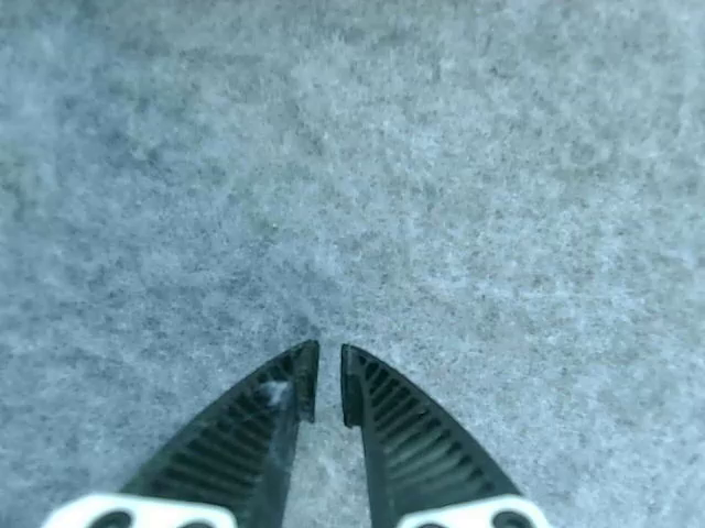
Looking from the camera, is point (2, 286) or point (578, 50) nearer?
point (2, 286)

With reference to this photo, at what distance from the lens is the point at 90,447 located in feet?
0.408

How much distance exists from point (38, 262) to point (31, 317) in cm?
1.4

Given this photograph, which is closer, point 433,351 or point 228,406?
point 228,406

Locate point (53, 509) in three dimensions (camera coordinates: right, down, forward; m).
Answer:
(-0.077, 0.060, 0.122)

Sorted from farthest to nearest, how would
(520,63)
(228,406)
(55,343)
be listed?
1. (520,63)
2. (55,343)
3. (228,406)

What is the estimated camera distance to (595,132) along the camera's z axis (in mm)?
148

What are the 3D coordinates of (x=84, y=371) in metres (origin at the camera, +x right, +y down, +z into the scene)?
(-0.072, 0.027, 0.127)

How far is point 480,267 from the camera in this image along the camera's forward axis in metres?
0.140

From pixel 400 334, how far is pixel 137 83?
0.329 feet

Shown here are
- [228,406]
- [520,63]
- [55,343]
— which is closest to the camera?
[228,406]

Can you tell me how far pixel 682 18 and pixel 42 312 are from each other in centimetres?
20.6

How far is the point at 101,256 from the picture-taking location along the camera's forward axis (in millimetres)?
131

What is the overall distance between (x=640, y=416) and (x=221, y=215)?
0.425ft

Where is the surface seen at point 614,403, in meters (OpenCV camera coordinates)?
(0.070, 0.039, 0.140)

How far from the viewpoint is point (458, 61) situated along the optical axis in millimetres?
147

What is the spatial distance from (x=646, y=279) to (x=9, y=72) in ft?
0.615

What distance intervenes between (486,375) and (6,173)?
139 millimetres

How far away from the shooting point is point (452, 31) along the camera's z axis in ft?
0.484

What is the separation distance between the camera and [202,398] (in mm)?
129

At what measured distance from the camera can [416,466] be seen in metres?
0.087

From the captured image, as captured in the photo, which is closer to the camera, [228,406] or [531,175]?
[228,406]

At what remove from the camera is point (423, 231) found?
14.0 cm
